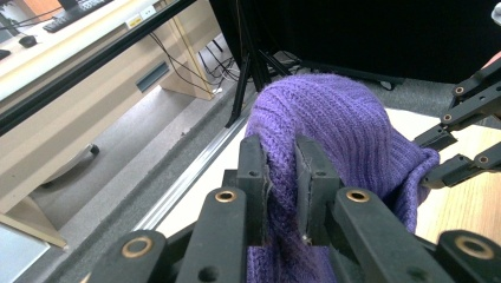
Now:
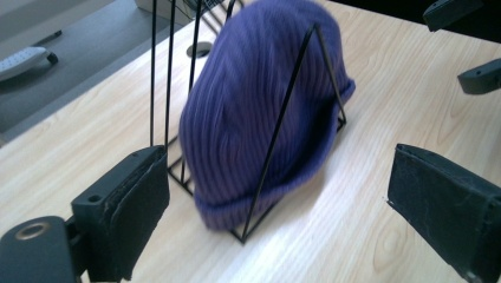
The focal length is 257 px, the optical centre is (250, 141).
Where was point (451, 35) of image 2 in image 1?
[490, 131]
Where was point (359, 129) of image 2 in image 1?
hidden
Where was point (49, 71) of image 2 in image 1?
[92, 162]
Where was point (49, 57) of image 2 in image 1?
[91, 149]
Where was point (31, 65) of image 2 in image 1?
[79, 159]
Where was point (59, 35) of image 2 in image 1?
hidden
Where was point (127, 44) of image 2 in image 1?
[157, 125]
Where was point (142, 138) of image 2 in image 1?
out of view
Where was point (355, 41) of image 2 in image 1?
hidden
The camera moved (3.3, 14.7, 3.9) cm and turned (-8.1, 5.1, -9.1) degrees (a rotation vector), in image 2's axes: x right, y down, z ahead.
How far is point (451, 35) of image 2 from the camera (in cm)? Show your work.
Same point in image 1: (490, 131)
Lens distortion: small
Without the rotation = (490, 131) rotated by (8.1, -5.1, 9.1) degrees = (453, 130)
Disparity in y = 130 - 35 = 95 px
Pixels from centre = 130 - 141 = -11 px
Depth = (focal length * move down - pixels from centre * move ahead) / disparity = (257 * 14.7 - (-11) * 3.9) / 95 = (3777.9 - (-42.9)) / 95 = 3820.8 / 95 = 40.2 cm
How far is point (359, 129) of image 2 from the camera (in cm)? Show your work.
Same point in image 1: hidden, so can't triangulate
Depth ~ 31.5 cm
